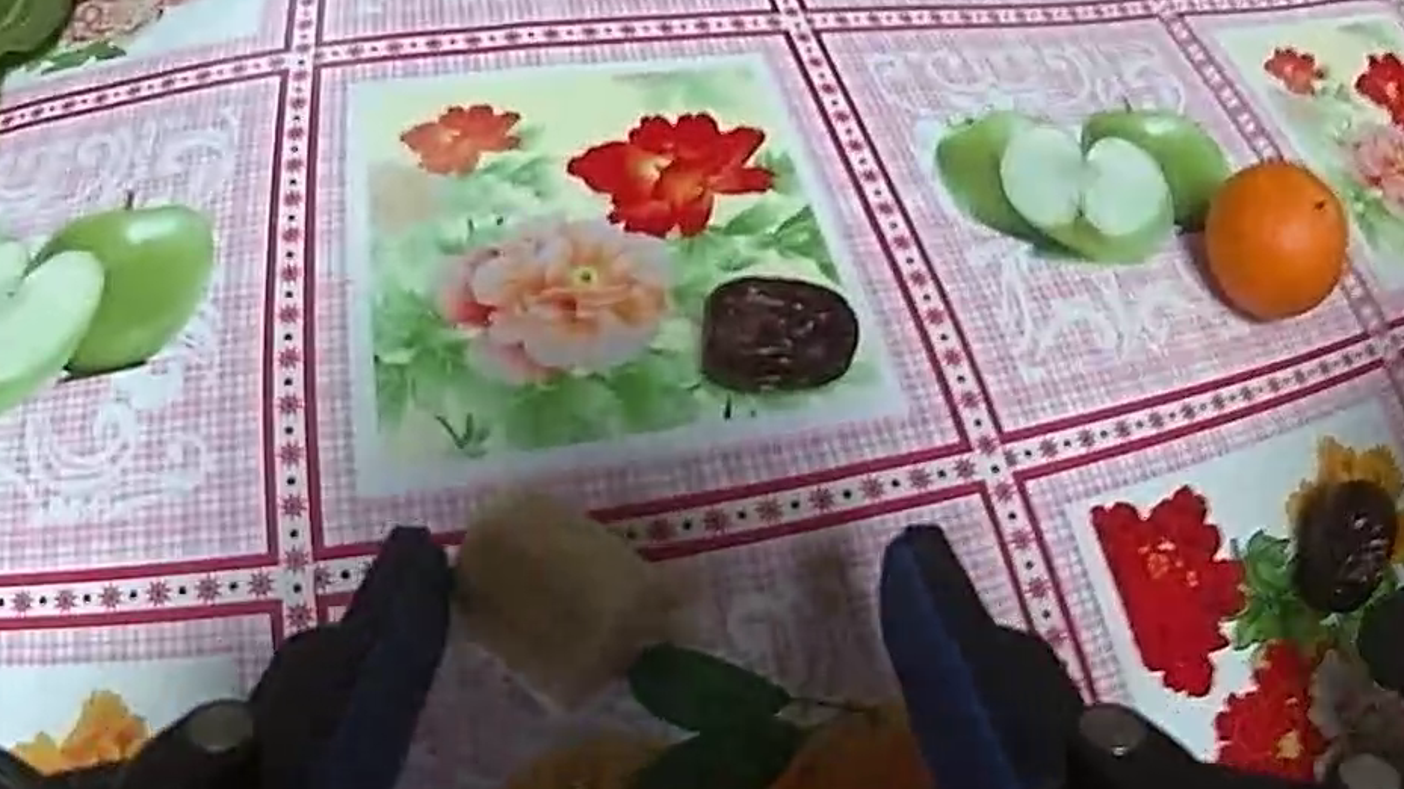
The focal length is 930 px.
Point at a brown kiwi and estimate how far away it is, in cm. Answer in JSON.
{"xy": [556, 603], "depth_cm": 12.2}
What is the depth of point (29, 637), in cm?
12.3
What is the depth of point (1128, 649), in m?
0.14
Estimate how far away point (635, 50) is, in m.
0.21
